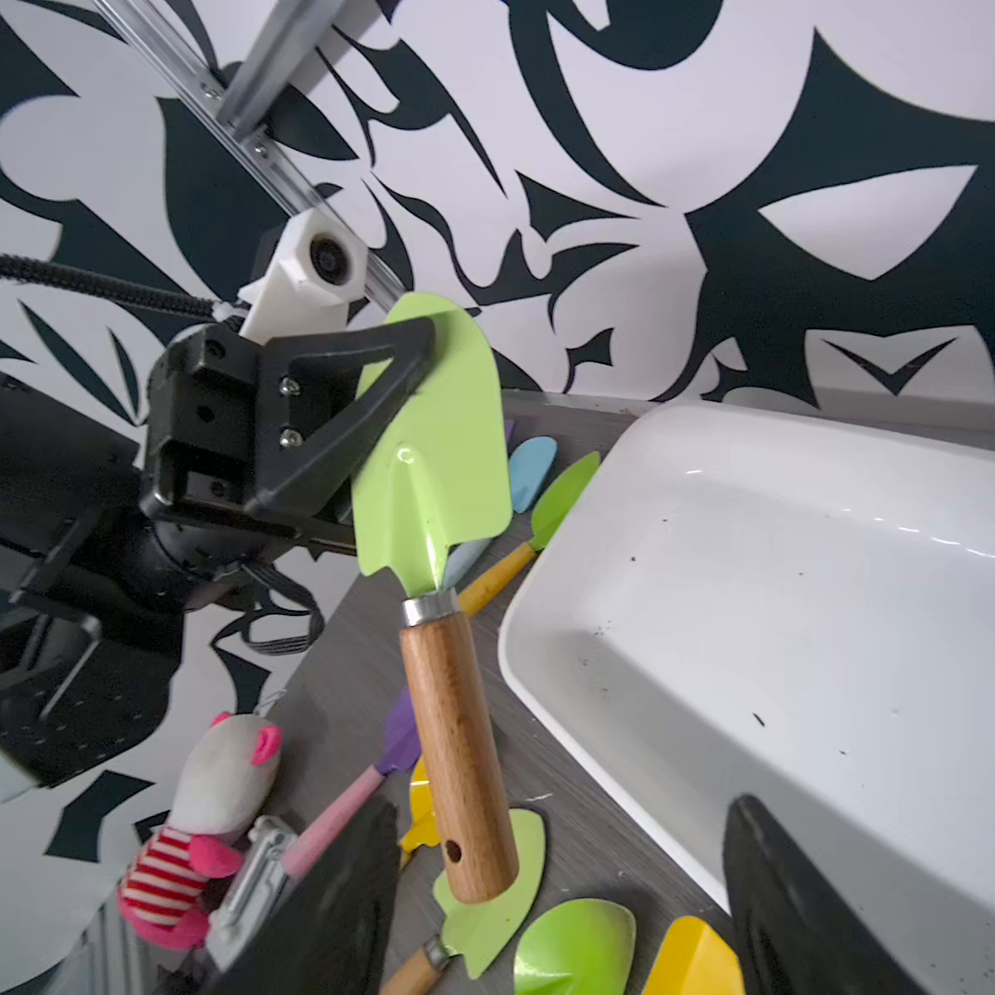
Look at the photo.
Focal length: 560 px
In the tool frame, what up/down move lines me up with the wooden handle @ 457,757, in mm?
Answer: 46 mm down
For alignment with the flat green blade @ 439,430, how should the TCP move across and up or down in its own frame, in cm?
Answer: 4.4 cm to the left, 2.7 cm up
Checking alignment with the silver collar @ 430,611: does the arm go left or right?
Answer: left
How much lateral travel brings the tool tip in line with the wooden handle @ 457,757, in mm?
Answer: 34 mm to the left
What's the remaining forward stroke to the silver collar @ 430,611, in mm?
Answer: ~77 mm
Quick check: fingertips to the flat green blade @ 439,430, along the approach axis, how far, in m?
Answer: ~0.108 m
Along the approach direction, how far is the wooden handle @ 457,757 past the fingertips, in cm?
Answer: ~5.1 cm
